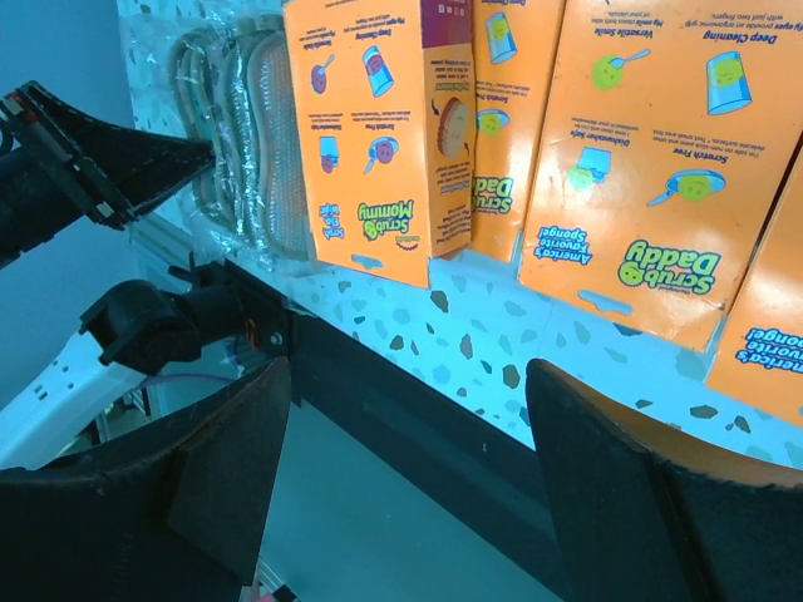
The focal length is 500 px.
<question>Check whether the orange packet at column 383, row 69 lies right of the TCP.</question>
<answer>no</answer>
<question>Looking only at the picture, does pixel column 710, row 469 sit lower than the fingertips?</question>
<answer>yes</answer>
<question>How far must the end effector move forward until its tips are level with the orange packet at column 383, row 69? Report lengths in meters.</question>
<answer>0.161 m</answer>
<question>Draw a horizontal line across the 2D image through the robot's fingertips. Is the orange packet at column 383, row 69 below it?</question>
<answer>no</answer>
